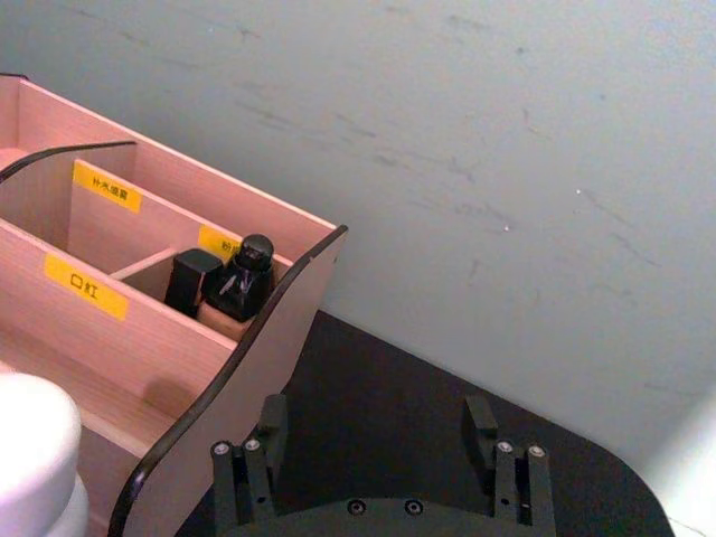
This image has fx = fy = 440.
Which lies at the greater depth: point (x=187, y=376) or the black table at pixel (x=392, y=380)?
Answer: black table at pixel (x=392, y=380)
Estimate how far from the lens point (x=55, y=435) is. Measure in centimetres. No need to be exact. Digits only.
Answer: 10
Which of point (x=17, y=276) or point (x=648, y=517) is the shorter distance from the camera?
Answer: point (x=17, y=276)
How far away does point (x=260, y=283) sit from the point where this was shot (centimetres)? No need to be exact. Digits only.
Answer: 22
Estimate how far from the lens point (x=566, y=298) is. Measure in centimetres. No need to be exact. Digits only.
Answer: 39
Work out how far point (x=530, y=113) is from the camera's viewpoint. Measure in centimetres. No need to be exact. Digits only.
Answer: 35
